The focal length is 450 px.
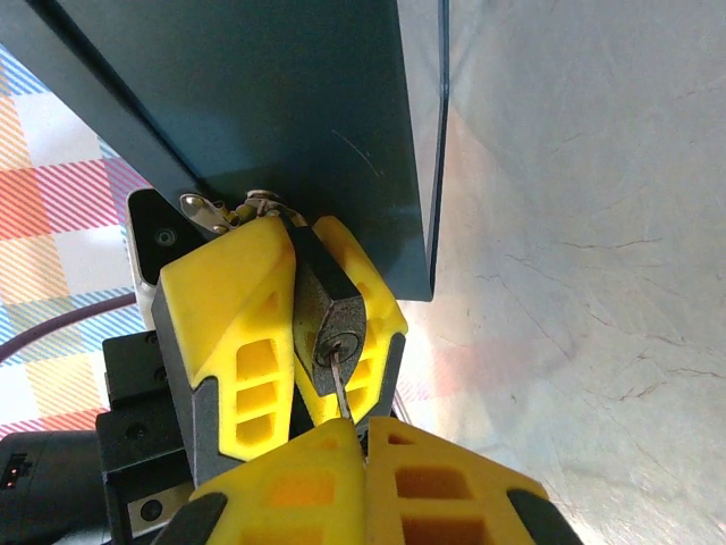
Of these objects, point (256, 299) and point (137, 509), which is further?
point (137, 509)

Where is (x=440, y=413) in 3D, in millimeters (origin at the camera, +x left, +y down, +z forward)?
(-69, 117, 372)

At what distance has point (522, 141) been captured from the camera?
0.563ft

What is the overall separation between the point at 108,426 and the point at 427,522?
0.118 metres

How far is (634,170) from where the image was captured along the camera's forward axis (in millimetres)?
117

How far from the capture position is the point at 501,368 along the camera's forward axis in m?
0.225

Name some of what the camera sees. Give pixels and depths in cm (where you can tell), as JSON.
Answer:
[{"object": "padlock", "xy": [329, 312], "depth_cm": 9.5}, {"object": "blue painted tin", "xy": [283, 103]}]

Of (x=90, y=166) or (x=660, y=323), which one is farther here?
(x=90, y=166)

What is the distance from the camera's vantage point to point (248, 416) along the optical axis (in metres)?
0.112

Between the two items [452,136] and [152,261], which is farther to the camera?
[452,136]

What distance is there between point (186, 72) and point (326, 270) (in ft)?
0.156

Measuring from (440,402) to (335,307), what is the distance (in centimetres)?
29.8

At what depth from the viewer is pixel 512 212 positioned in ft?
0.621

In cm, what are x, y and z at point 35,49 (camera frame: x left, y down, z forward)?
(5.7, -4.0, 7.8)

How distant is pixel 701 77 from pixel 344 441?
0.105m

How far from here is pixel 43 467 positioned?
0.586 ft

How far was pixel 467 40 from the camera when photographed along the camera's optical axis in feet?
0.675

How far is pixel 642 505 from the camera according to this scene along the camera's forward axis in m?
0.134
